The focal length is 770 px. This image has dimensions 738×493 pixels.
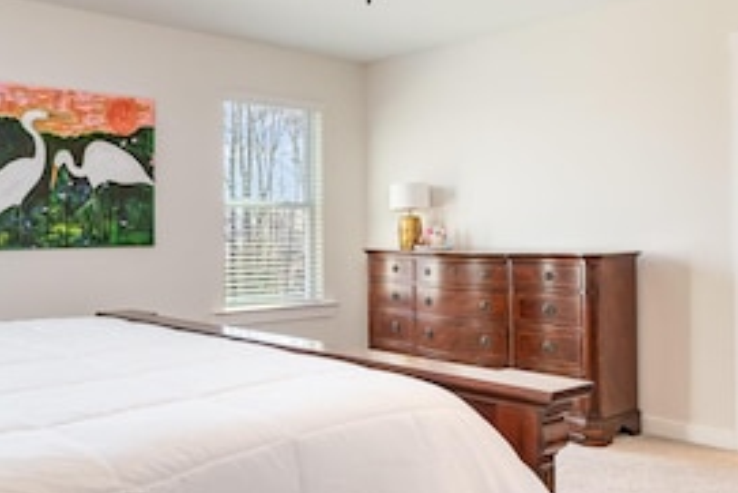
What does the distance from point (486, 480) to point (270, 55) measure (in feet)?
13.9

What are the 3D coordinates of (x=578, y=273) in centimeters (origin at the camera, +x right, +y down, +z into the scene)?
(112, 14, 451)

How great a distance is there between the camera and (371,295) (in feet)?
18.8

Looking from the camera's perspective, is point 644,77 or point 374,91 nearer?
point 644,77

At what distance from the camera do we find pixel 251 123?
5.43 metres

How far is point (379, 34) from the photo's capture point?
5.26m

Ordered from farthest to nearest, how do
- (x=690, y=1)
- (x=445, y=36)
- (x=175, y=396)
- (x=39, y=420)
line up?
(x=445, y=36)
(x=690, y=1)
(x=175, y=396)
(x=39, y=420)

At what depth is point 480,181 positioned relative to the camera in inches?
219

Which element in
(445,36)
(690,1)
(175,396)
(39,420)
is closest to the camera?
(39,420)

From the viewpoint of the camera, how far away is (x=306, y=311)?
566cm

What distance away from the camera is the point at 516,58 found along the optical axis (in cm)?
531

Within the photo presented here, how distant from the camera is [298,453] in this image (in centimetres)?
151

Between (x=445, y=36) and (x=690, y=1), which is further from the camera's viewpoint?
(x=445, y=36)

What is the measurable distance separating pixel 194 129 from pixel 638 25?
9.12 feet

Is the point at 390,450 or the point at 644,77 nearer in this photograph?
the point at 390,450

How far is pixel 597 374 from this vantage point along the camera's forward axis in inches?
180

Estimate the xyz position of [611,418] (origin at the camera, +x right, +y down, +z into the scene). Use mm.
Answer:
(1332, 968, 4669)

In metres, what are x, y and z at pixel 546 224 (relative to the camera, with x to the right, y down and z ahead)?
(1.11, -0.15, 5.25)

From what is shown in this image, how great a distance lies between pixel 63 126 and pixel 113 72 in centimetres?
49

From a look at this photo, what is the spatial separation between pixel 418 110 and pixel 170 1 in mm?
2198

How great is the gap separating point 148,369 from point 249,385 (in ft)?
1.25

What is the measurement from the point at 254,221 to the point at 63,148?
1.53 meters

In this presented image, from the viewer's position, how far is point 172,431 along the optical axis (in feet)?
4.66
